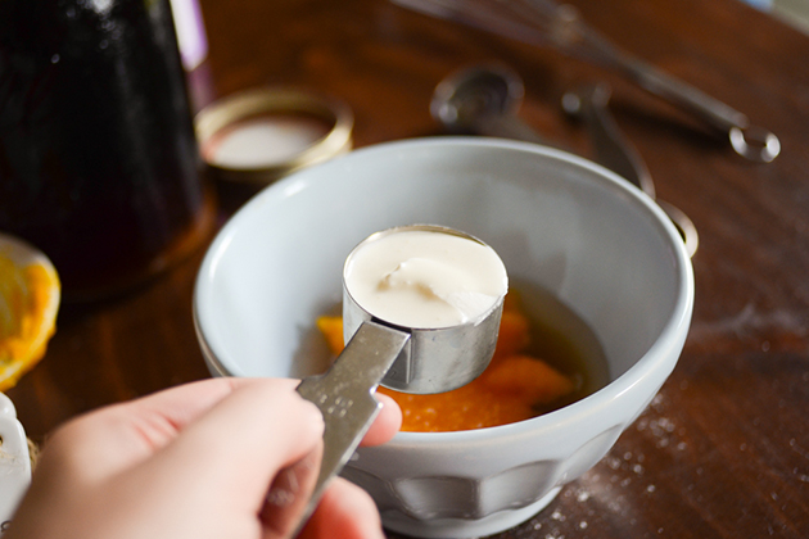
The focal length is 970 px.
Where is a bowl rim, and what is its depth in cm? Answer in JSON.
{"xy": [551, 417], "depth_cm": 27.1}
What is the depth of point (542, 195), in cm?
36.4
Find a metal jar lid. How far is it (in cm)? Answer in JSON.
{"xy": [271, 132], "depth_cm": 50.8}
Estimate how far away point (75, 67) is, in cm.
35.8
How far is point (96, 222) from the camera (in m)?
0.39
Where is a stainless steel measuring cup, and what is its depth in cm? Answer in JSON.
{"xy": [391, 366], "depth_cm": 28.5}
